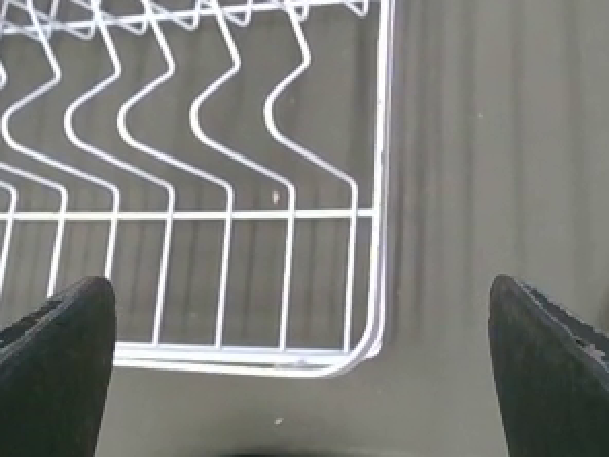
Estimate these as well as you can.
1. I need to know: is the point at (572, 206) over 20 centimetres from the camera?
Yes
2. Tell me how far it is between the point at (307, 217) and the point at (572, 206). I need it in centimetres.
12 centimetres
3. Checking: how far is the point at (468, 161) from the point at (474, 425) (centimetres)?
12 centimetres
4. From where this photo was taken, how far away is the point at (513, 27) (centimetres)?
39 centimetres
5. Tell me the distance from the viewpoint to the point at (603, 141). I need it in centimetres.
36 centimetres
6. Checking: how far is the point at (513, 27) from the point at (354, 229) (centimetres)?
13 centimetres
